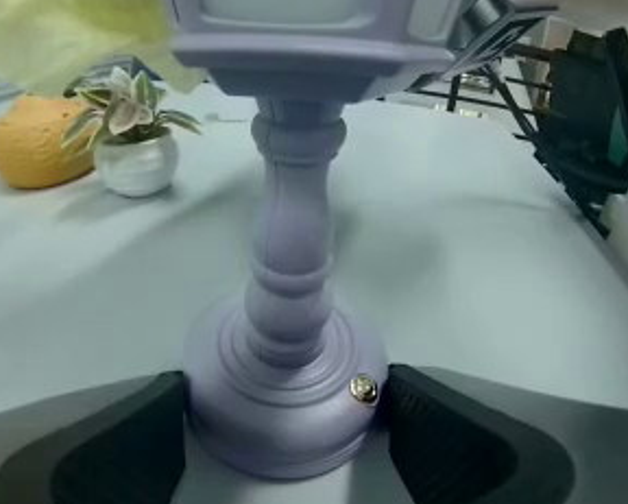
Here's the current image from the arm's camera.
(1) Give me the depth of the spot at 83,365. (in centimeters)
Solution: 11.0 cm
(2) Where along the depth axis is the spot at 341,256, counting from the camera (centimeters)?
Solution: 18.3 cm
(3) Estimate the distance from the camera to the spot at 384,182. (in centimeters)
Solution: 27.0 cm
(4) I'm trying to tell which is farther from the camera, the spot at 145,304 or the spot at 81,169.
Solution: the spot at 81,169
(5) Estimate depth: the spot at 306,9. (in centimeters)
Solution: 3.3 cm
(6) In this picture, how far from the camera is the spot at 347,33 (centimeters)?
Solution: 3.5 cm
